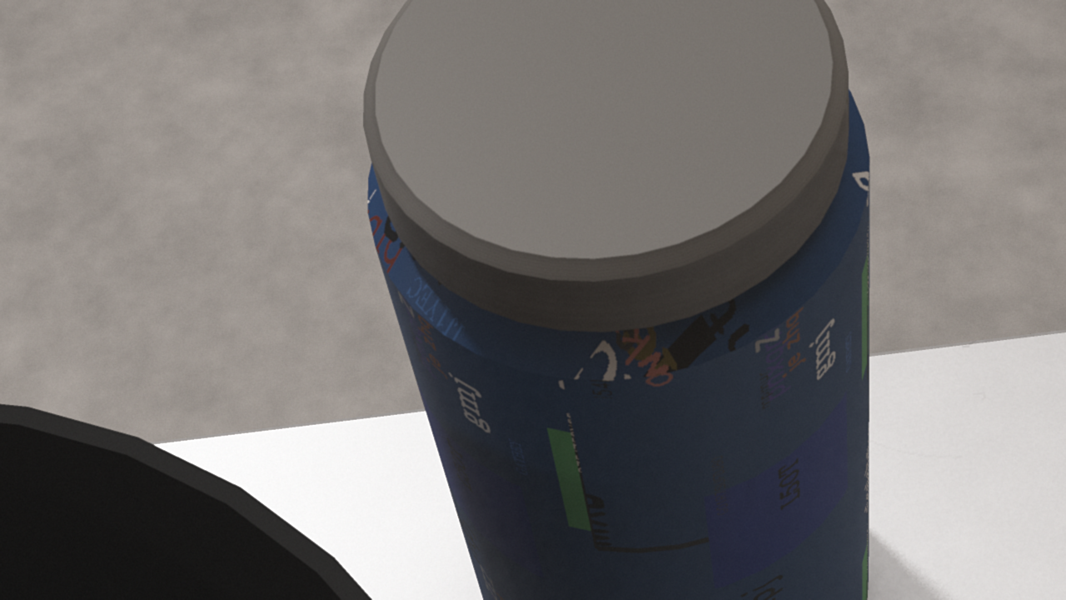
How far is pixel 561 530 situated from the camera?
1.040 feet

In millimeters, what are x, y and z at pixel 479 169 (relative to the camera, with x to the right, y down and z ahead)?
(-7, -17, 277)

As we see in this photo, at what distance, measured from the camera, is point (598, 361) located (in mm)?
280

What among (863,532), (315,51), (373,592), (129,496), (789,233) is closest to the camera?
(789,233)

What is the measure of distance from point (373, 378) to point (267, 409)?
6.9 cm

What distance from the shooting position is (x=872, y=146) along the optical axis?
1.433 metres

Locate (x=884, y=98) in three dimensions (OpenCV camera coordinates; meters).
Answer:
(0.234, -0.134, 1.455)

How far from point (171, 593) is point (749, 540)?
0.087 meters

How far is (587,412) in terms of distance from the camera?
0.287 metres

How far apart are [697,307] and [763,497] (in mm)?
49

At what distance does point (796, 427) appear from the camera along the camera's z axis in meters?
0.305

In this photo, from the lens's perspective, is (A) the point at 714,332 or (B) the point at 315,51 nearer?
(A) the point at 714,332

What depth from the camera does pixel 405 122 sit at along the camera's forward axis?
28.3 centimetres

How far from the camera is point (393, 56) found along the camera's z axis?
0.951 ft

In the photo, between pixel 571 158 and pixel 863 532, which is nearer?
pixel 571 158

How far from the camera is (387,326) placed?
1398mm

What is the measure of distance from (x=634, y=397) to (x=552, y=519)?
38mm
